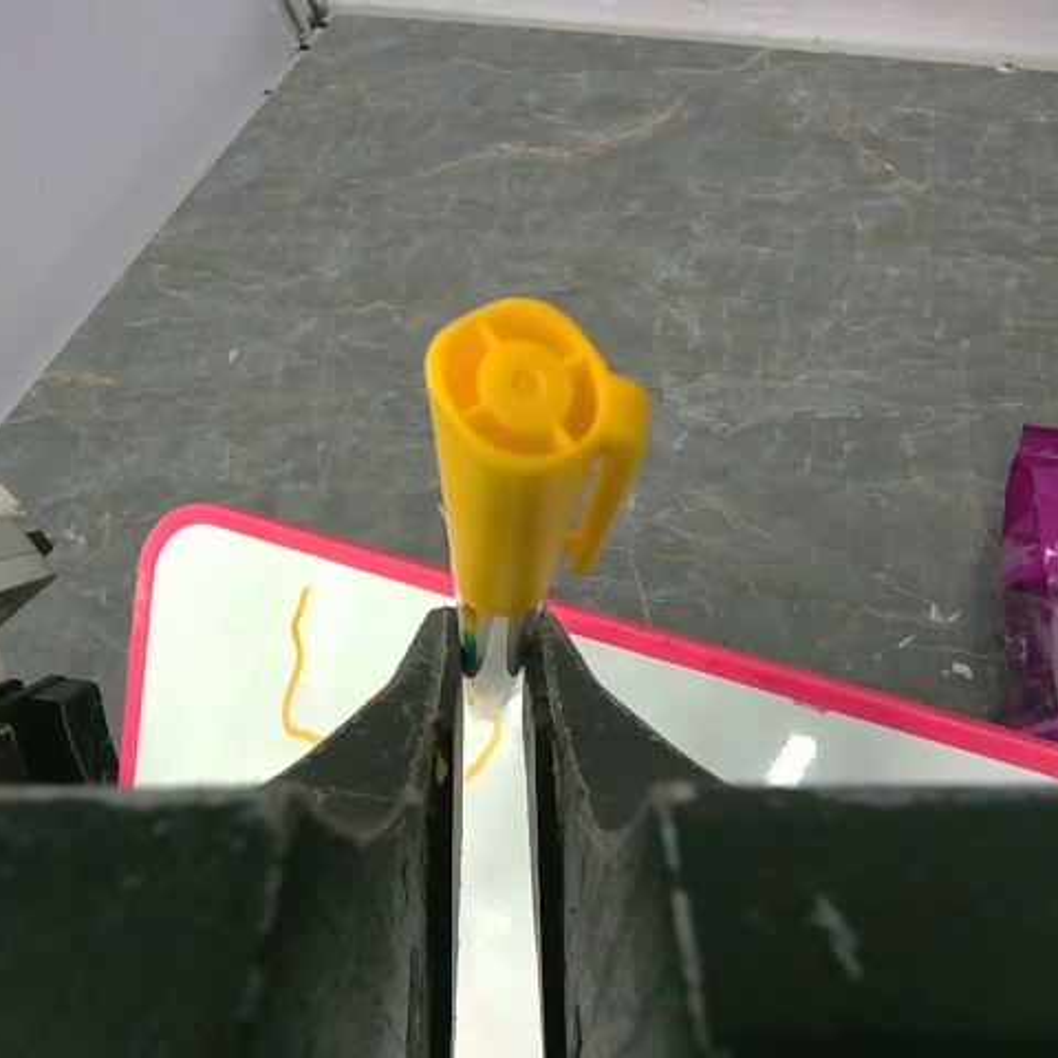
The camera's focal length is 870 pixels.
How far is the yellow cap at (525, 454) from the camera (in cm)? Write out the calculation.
True size: about 1.6 cm
Endpoints: (440, 467), (643, 438)
Size in pixels = sqrt((643 - 440)^2 + (467 - 438)^2) = 205 px
Depth = focal length * true size / size in pixels = 870 * 1.6 / 205 = 6.8 cm
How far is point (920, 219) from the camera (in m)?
0.452
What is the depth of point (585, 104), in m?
0.572
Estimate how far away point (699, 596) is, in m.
0.392
